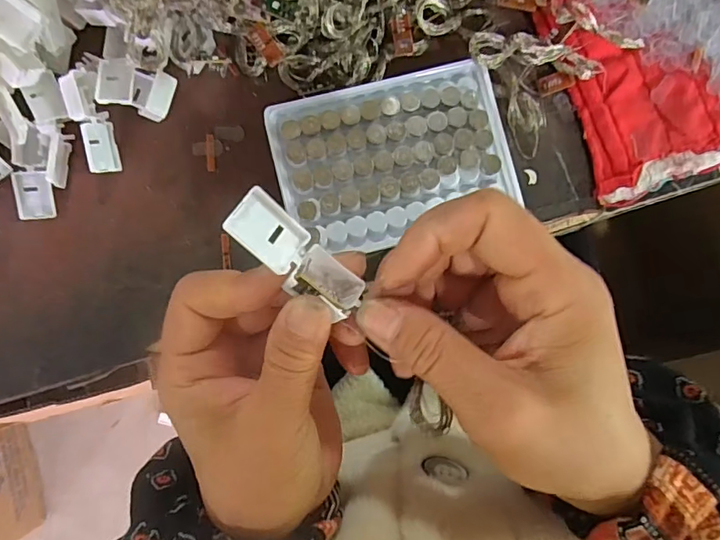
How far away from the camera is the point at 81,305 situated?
296 mm

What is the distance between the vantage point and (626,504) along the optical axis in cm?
18.4

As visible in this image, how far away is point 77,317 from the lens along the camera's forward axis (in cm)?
29.5

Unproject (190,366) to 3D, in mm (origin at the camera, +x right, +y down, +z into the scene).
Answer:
(-66, 37, 194)

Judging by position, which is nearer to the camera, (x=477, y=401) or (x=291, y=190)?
(x=477, y=401)

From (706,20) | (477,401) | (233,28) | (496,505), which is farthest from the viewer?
(706,20)

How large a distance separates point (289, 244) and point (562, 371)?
10.0cm

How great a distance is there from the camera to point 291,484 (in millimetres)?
192

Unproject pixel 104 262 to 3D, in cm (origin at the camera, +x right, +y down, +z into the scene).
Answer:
(-15.4, -0.5, 30.0)

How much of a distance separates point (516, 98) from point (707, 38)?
4.67 inches

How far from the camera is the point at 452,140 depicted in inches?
11.44

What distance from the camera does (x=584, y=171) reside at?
311 mm

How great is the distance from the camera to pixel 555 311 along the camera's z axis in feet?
0.543

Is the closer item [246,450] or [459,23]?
[246,450]

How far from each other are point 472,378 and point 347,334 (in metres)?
0.052

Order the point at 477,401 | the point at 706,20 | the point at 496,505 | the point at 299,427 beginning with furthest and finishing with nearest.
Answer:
1. the point at 706,20
2. the point at 496,505
3. the point at 299,427
4. the point at 477,401

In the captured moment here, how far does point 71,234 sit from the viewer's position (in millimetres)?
298

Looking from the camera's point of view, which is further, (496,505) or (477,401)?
(496,505)

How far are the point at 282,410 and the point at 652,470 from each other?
0.440 ft

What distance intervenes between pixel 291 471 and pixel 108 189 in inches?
8.20

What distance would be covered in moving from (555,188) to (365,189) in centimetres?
11.7

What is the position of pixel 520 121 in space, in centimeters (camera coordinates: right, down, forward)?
(9.4, -8.7, 30.7)

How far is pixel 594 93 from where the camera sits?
31.0cm
